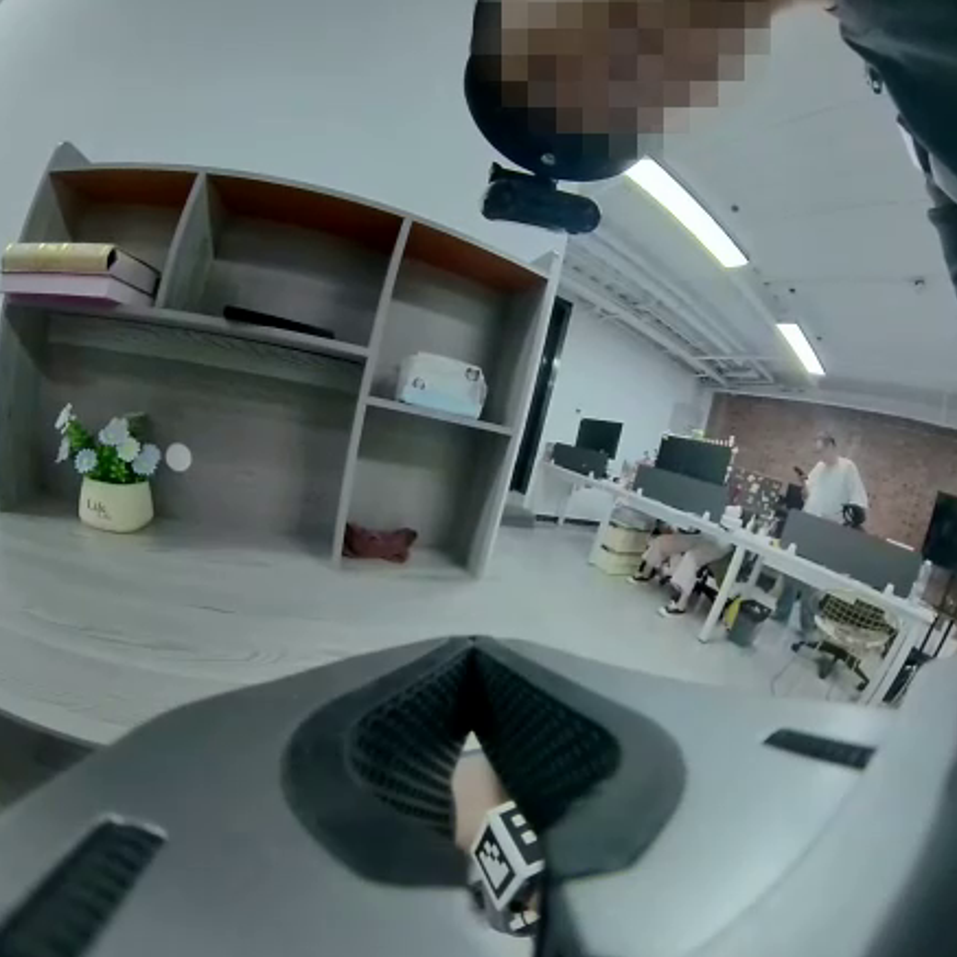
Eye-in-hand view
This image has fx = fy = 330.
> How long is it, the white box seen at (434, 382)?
138 mm
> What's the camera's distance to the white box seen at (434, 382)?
500 mm
